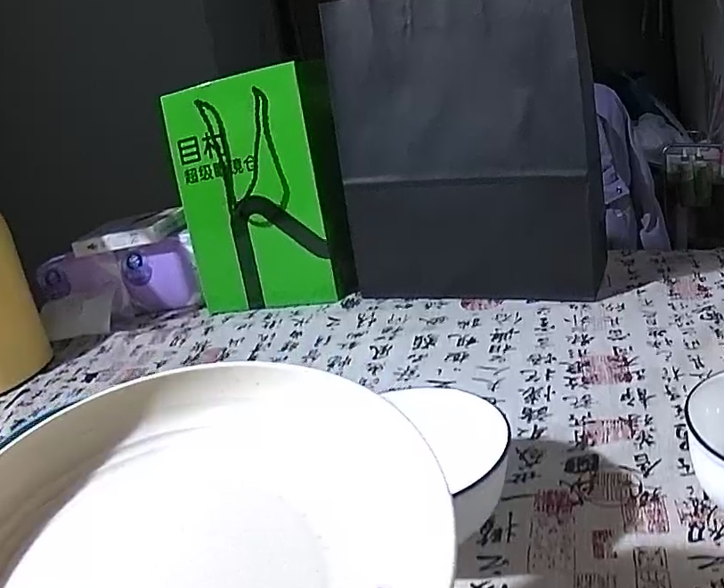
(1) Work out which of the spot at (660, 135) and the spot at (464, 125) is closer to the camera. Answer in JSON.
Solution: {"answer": "spot at (464, 125)"}
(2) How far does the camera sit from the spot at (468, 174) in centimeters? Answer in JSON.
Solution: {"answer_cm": 64.8}
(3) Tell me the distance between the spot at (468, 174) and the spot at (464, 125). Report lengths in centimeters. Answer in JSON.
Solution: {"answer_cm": 5.0}
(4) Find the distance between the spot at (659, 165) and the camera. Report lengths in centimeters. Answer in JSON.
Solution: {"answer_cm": 193.2}
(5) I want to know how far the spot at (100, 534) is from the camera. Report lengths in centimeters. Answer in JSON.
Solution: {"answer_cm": 20.7}
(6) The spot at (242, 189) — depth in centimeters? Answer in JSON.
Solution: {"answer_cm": 74.7}
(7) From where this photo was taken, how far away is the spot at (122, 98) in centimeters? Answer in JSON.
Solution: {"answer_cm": 298.6}
